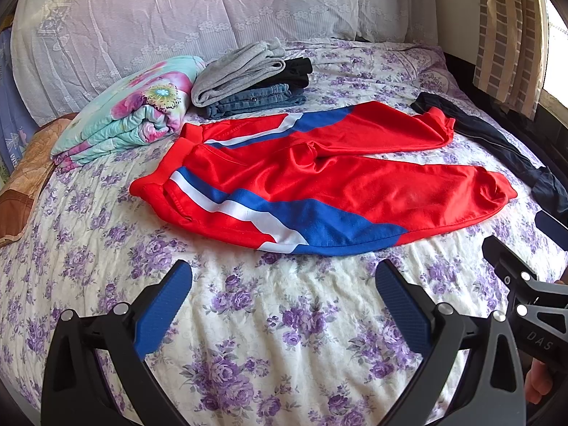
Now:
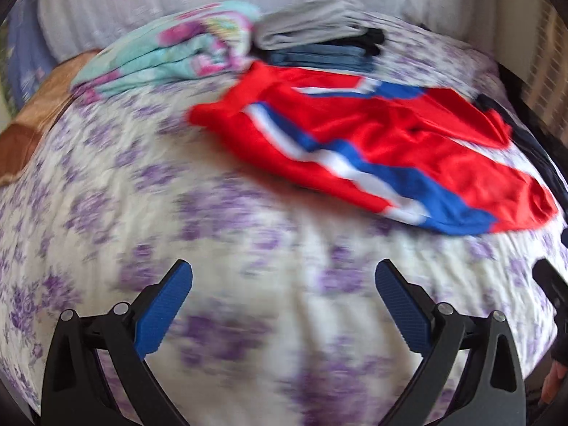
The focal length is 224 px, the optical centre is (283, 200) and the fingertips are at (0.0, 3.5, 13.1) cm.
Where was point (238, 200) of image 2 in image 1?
[164, 248]
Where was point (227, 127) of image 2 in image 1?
[153, 198]
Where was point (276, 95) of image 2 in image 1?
[194, 159]
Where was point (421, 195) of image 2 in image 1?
[306, 225]
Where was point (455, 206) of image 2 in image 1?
[351, 227]
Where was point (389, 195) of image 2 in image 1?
[278, 230]
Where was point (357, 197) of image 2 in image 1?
[240, 240]
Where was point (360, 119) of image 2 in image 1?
[262, 165]
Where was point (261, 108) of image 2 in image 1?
[182, 173]
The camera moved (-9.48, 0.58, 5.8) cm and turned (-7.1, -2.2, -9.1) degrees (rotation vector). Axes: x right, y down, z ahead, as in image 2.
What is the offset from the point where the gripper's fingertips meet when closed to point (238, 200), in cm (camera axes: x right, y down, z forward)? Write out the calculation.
In image 1: (164, 248)
Lens distortion: too large to triangulate
Estimated depth ≈ 17.9 cm
Right of the camera = (x - centre x) * depth / focal length = (238 - 283) * 17.9 / 224 = -3.6 cm
Down from the camera = (y - centre y) * depth / focal length = (200 - 200) * 17.9 / 224 = 0.0 cm
Offset = (right, down, depth) - fingertips = (-3.6, 0.0, 17.9) - (0.0, 3.5, 13.1) = (-3.6, -3.5, 4.8) cm
Would closing now pinch that exact spot? no
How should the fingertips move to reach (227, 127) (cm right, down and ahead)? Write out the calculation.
In image 1: (153, 198)
Lens distortion: too large to triangulate
Estimated depth ≈ 18.3 cm
Right of the camera ≈ -4.8 cm
Down from the camera ≈ -6.4 cm
Offset = (right, down, depth) - fingertips = (-4.8, -6.4, 18.3) - (0.0, 3.5, 13.1) = (-4.8, -9.9, 5.2) cm
Would closing now pinch that exact spot? no
